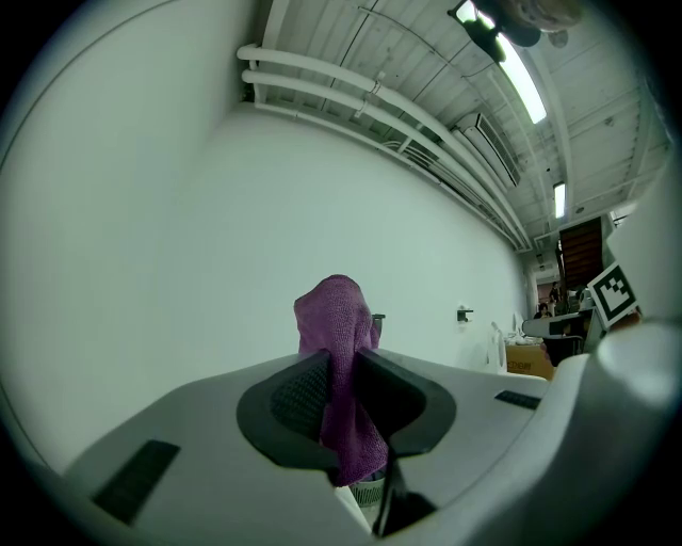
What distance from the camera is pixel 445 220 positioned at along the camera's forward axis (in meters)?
1.52

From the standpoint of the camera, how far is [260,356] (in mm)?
676

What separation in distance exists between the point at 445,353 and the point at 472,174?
6.603 feet

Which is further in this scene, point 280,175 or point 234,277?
point 280,175

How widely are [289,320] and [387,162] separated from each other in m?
1.59

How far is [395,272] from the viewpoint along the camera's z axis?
1.09 m

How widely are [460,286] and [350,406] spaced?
5.876 ft

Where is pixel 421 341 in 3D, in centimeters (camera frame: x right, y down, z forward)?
(60.8, 51.7, 107.4)

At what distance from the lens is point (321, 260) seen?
892 millimetres

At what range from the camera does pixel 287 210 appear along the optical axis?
34.25 inches

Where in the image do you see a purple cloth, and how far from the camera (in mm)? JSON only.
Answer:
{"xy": [338, 353], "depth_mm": 101}

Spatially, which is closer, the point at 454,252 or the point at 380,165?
the point at 380,165

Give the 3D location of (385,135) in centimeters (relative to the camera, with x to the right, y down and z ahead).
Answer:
(51.4, -155.6, 147.1)

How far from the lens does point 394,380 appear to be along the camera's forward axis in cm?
7.0

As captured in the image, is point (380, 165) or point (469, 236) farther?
point (469, 236)

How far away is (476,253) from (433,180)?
107.3 centimetres

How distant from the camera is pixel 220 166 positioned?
750mm

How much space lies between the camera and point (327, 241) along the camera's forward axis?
0.93 m
